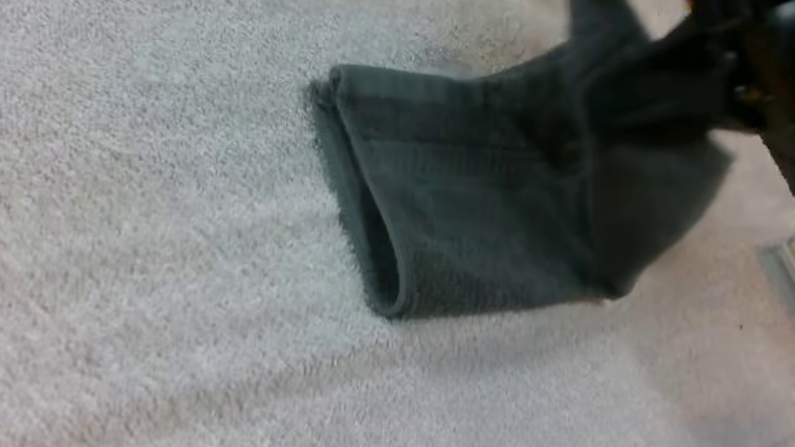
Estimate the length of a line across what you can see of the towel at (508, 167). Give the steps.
Real size ≈ 14.7 cm
Edge pixels: (351, 239), (661, 99)
Size in the image = sqrt((661 - 351)^2 + (239 - 99)^2) = 340 px
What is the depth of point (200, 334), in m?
0.312
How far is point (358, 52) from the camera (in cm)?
40.7
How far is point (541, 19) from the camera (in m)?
0.502
